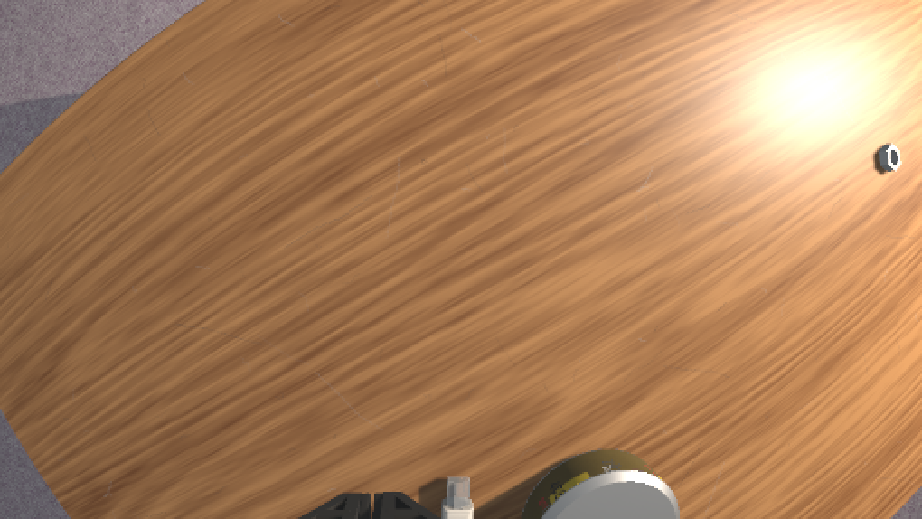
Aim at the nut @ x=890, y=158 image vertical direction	up
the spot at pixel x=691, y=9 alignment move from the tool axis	7 inches to the right, 8 inches up
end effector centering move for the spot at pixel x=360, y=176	0 inches to the left, 4 inches up
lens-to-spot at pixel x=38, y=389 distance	10 inches
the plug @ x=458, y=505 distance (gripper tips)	6 inches
